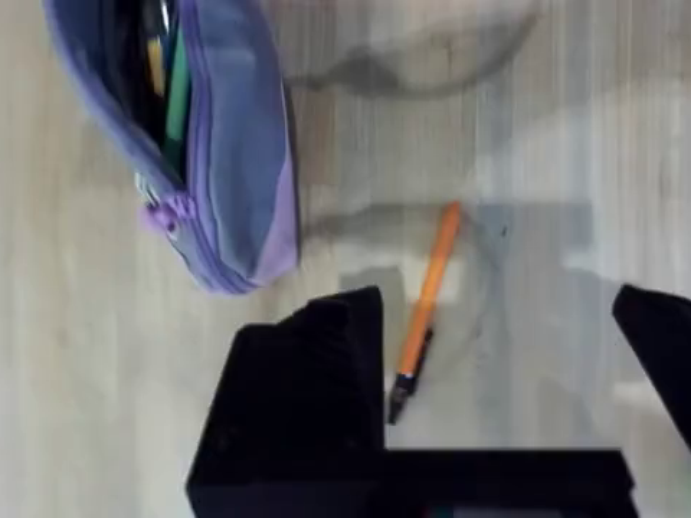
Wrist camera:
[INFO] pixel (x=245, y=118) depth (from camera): 28.0 centimeters.
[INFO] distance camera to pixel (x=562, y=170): 31.8 centimeters.
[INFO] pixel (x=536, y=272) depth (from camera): 32.0 centimeters.
